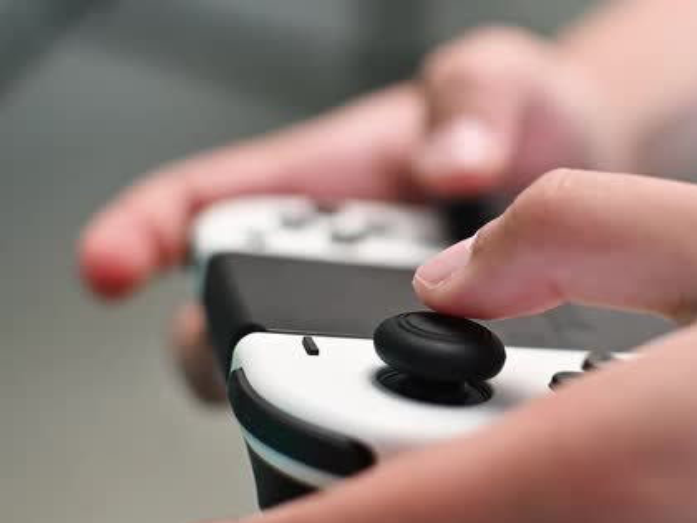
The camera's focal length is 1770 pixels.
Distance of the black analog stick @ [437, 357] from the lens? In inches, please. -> about 9.4in
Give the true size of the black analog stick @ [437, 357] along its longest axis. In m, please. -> about 0.018m
